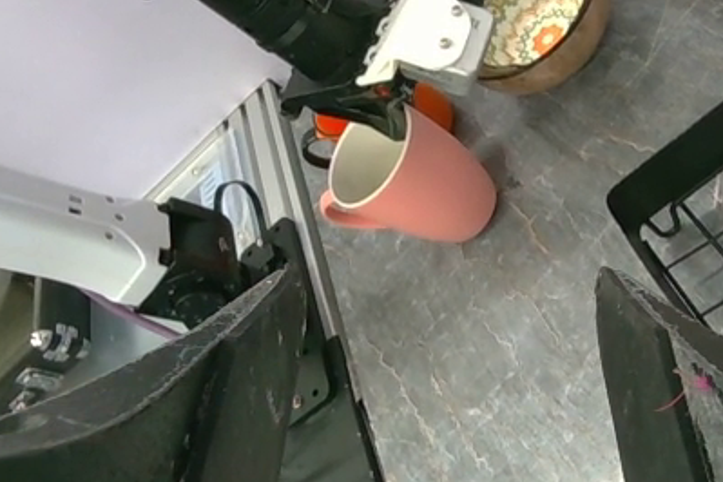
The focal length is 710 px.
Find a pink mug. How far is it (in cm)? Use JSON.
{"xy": [419, 187], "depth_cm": 46.9}
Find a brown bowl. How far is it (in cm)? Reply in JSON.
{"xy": [564, 60], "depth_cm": 50.1}
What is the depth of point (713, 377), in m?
0.088
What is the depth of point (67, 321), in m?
0.793
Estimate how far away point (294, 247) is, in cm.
65.8
